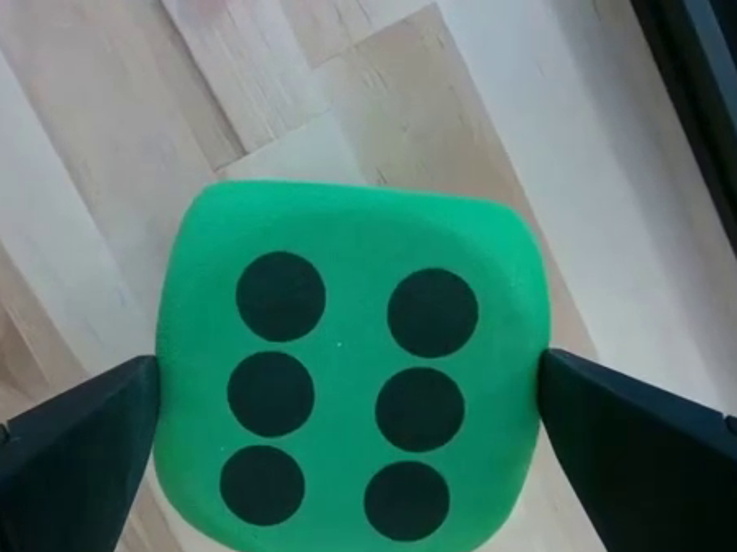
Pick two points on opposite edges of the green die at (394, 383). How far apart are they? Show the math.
Real size ≈ 7.3 cm
Edges: (159, 359), (532, 398)
Apparent size = √((532 - 159)² + (398 - 359)²) = 375 px
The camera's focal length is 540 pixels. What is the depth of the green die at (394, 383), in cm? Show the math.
Depth = focal length · real size / apparent size = 540 · 7.3 / 375 = 10.5 cm
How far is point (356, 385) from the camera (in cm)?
10.3
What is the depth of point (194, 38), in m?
0.17
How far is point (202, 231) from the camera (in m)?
0.10
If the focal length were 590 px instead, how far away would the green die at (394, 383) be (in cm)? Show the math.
Depth = focal length · real size / apparent size = 590 · 7.3 / 375 = 11.5 cm
